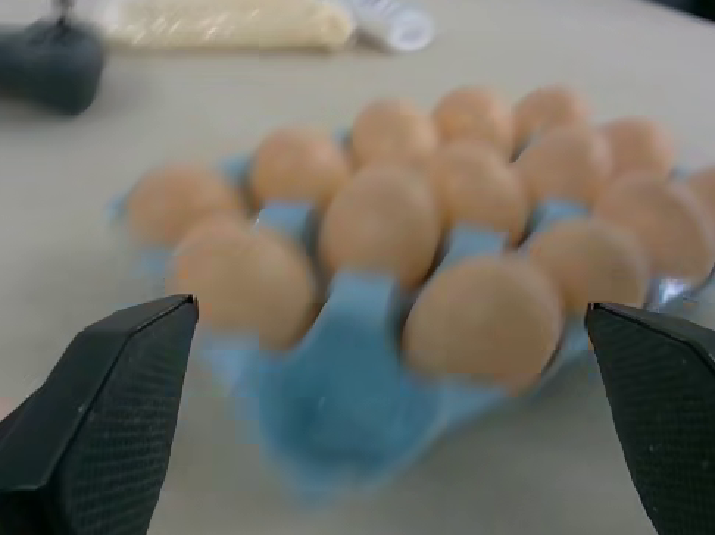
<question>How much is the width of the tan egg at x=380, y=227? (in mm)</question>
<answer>37 mm</answer>
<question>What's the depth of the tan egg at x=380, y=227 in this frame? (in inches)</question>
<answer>7.0 in</answer>
